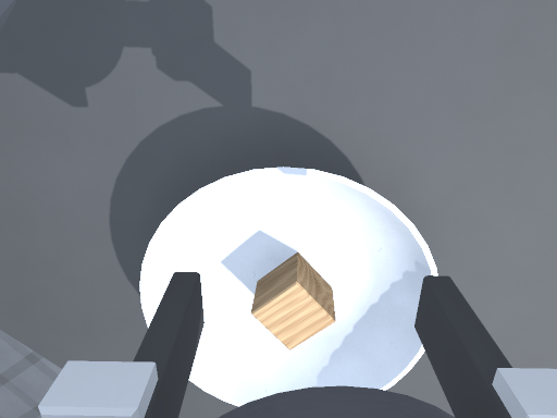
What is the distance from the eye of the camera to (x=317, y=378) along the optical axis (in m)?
0.250

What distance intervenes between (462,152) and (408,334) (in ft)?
0.347

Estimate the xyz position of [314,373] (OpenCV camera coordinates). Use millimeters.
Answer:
(23, 106, 252)

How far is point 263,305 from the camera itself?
0.217m

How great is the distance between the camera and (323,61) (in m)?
0.200

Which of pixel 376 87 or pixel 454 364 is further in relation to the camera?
pixel 376 87

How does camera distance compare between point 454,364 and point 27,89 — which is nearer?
point 454,364

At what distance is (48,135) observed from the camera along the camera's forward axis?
226 mm

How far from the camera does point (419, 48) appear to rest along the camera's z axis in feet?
0.640

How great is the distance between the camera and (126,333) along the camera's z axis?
11.04 inches

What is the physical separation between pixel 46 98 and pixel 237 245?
135 mm

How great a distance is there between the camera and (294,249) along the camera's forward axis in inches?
9.45

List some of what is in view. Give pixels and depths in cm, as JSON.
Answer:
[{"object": "block", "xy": [294, 302], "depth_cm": 21.4}, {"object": "bowl", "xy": [262, 237], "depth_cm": 23.8}]

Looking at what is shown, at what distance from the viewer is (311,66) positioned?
20.2 centimetres

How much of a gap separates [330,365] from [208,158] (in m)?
0.150

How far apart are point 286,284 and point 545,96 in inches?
6.51

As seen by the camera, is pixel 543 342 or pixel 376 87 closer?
pixel 376 87

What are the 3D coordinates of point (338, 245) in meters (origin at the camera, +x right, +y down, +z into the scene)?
(0.036, 0.022, 0.237)
